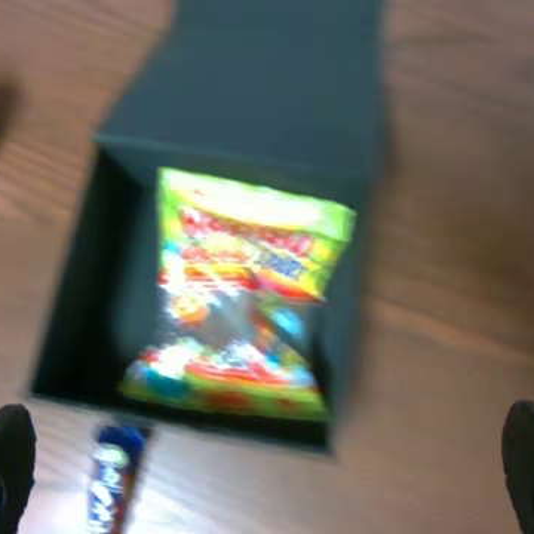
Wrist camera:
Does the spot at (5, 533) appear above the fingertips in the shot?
No.
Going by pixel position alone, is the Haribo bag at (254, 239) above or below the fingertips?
The Haribo bag at (254, 239) appears above the fingertips in the image.
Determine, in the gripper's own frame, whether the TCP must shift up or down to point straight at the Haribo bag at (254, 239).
Go down.
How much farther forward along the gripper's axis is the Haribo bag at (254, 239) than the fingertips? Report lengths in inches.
Estimated 10.4 in.
